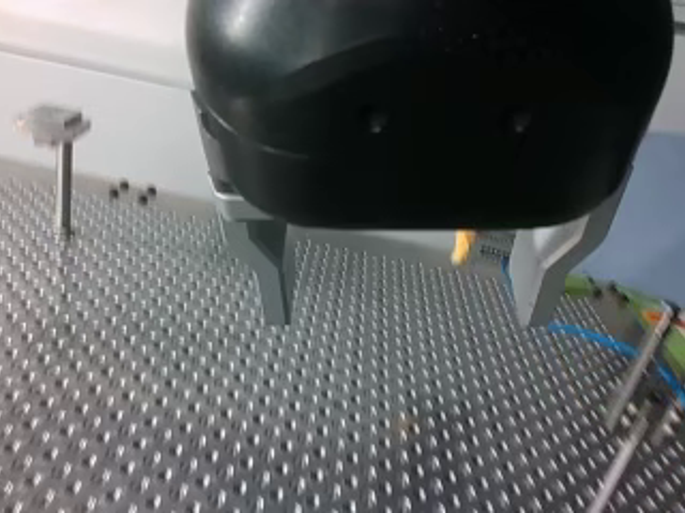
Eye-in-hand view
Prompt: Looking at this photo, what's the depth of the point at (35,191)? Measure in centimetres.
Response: Roughly 65.0 cm

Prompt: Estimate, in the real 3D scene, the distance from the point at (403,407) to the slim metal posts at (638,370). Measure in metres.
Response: Roughly 0.202 m

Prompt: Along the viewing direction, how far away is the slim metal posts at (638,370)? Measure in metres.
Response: Roughly 0.266 m

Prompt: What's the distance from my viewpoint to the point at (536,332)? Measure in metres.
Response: Roughly 0.591 m

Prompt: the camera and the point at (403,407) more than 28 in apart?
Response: No

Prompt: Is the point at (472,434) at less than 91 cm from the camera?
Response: Yes

